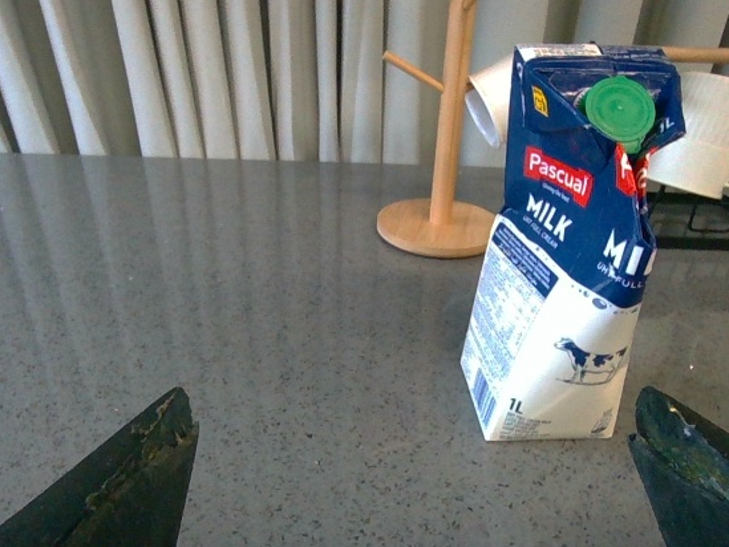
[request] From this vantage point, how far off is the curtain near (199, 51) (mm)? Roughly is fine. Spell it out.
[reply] Six hundred sixty-eight millimetres
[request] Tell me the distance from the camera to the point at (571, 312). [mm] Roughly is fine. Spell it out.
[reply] Two hundred forty-three millimetres
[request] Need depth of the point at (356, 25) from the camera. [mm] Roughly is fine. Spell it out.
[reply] Six hundred fifty-six millimetres
